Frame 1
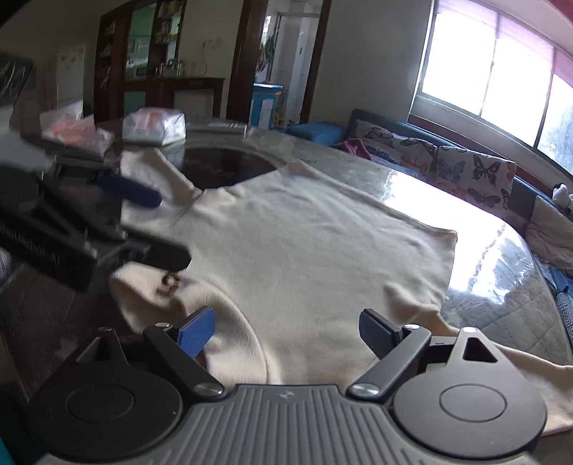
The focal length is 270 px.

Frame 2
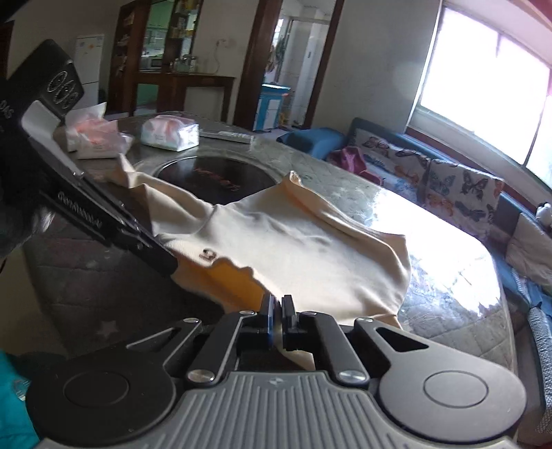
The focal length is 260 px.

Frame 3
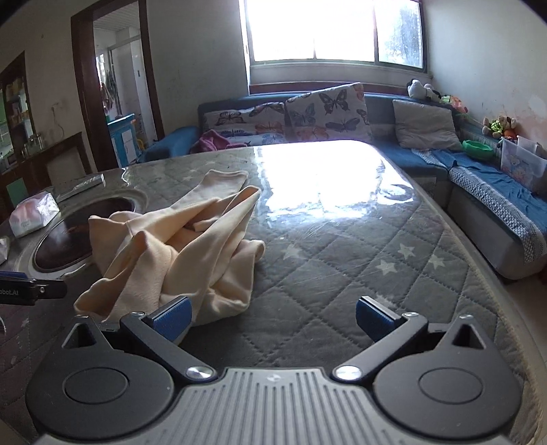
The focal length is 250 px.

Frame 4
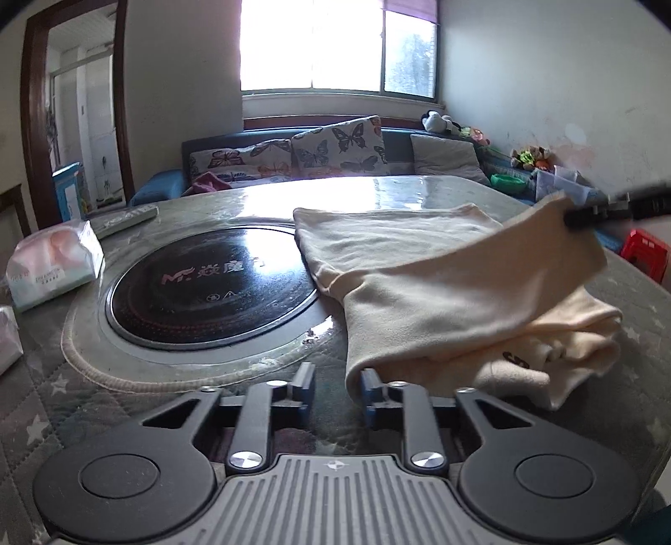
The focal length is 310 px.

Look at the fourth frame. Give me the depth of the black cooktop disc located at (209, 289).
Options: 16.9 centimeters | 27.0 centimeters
27.0 centimeters
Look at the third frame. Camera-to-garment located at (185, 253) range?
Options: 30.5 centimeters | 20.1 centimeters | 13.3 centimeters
20.1 centimeters
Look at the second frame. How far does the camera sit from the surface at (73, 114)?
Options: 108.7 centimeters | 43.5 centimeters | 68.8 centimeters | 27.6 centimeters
43.5 centimeters
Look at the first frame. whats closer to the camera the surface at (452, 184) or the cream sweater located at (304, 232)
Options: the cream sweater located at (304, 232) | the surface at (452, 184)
the cream sweater located at (304, 232)
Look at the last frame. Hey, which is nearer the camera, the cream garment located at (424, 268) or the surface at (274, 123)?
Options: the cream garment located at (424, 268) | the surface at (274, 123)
the cream garment located at (424, 268)
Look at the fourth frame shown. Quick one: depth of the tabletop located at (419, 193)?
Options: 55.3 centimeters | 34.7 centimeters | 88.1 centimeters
55.3 centimeters
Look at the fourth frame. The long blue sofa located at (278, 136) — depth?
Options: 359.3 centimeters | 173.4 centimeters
173.4 centimeters
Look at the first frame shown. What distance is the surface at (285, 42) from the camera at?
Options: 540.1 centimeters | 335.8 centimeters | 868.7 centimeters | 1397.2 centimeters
335.8 centimeters
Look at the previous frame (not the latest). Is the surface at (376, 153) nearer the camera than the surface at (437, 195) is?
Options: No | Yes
Yes
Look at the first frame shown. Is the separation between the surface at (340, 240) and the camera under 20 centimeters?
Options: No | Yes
No
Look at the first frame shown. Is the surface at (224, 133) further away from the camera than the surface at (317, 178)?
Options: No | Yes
Yes
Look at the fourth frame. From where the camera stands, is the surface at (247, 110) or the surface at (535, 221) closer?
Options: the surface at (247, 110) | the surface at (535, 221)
the surface at (535, 221)
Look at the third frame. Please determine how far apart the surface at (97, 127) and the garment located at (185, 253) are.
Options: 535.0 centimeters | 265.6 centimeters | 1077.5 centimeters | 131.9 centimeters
265.6 centimeters
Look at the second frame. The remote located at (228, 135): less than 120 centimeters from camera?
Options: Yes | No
Yes
